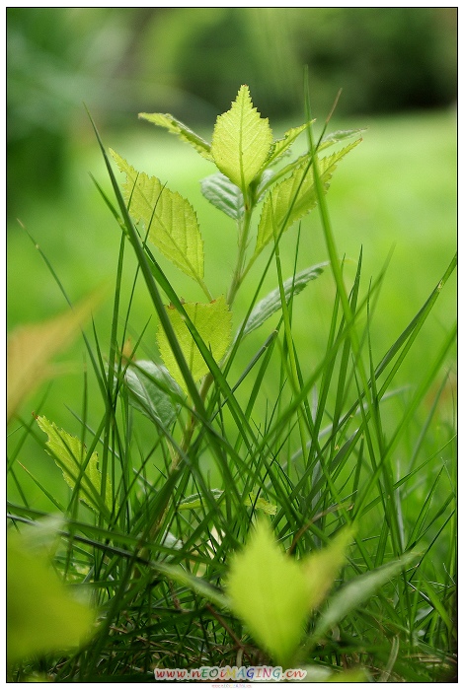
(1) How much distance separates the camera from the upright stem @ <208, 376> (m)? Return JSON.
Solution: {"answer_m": 0.309}
